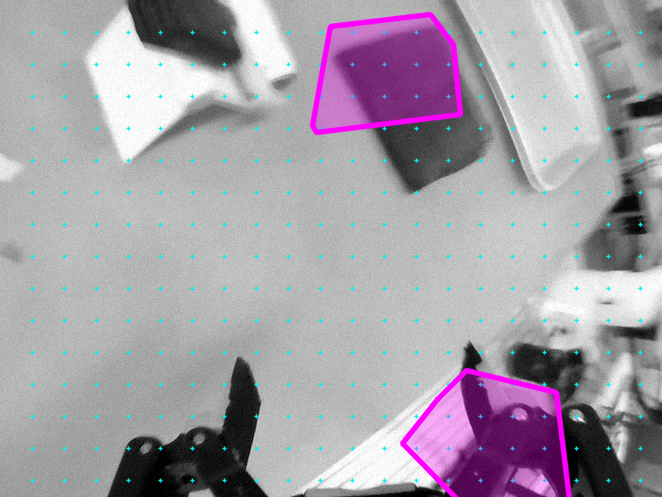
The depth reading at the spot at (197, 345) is 29 centimetres.
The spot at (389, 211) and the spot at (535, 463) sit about 31 centimetres from each other.
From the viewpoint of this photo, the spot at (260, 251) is 32 centimetres away.
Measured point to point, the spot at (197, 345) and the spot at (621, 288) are 76 centimetres apart.
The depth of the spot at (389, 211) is 37 centimetres.
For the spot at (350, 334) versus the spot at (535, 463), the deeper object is the spot at (350, 334).
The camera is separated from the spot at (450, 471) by 65 centimetres.
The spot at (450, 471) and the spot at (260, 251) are 61 centimetres apart.
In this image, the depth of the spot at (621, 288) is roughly 61 centimetres.
